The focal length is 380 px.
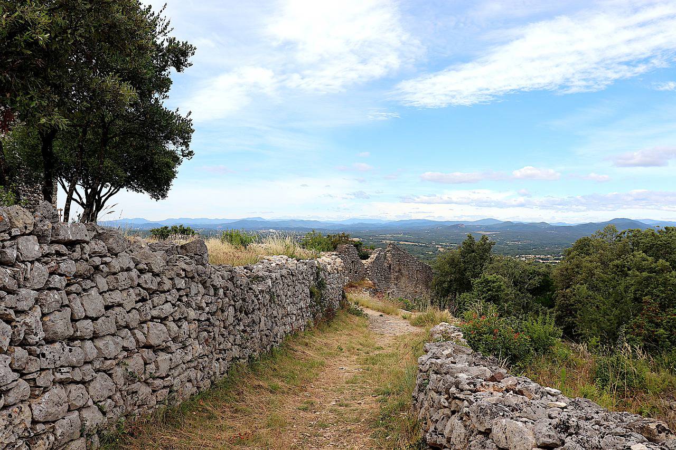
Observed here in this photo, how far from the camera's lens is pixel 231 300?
8297 millimetres

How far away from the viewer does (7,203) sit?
6250 mm

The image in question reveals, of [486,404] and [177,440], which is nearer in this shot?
[486,404]

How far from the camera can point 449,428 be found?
4.76 meters

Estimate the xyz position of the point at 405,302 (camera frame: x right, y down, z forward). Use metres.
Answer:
(4.32, 4.98, 24.55)

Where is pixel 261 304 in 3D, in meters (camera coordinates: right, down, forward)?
(-1.91, 1.98, 9.55)

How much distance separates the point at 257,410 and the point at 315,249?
10.7m

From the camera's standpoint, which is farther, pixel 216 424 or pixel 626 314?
pixel 626 314

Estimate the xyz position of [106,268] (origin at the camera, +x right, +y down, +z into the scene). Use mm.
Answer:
(-3170, 600, 5234)

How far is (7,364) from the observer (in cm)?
379

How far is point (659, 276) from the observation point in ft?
36.2

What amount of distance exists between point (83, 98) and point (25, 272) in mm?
9203

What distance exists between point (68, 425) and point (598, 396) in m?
6.93

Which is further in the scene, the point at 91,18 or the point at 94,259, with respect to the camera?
the point at 91,18

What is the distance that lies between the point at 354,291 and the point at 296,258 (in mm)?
11098

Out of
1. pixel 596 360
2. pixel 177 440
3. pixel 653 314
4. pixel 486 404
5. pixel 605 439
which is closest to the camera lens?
pixel 605 439

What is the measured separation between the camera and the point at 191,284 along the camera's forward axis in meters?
7.11

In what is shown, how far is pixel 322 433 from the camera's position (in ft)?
21.2

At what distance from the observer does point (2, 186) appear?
8055 mm

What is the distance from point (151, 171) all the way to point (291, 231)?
6.80 meters

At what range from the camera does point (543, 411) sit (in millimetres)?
4133

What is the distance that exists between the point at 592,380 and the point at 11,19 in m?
12.5

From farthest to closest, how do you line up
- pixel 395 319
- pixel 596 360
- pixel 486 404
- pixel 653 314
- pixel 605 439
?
1. pixel 395 319
2. pixel 653 314
3. pixel 596 360
4. pixel 486 404
5. pixel 605 439
